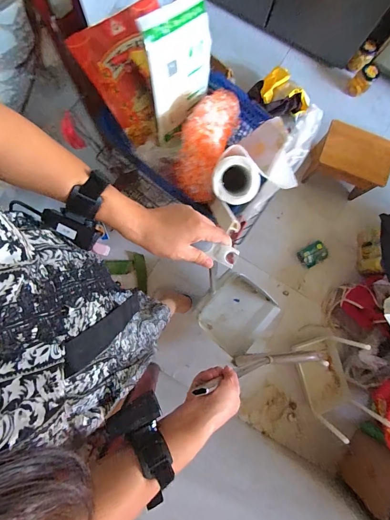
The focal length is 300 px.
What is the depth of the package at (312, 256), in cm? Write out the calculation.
Opposite edges: (299, 262), (326, 246)
Physical size: about 13.6 cm
Size in the image = sqrt((326 - 299)^2 + (262 - 246)^2) = 31 px
Depth = focal length * physical size / size in the image = 300 * 13.6 / 31 = 131.6 cm
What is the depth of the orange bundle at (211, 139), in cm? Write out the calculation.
Opposite edges: (226, 89), (189, 198)
Physical size: about 21.6 cm
Size in the image = sqrt((226 - 189)^2 + (198 - 89)^2) = 115 px
Depth = focal length * physical size / size in the image = 300 * 21.6 / 115 = 56.3 cm
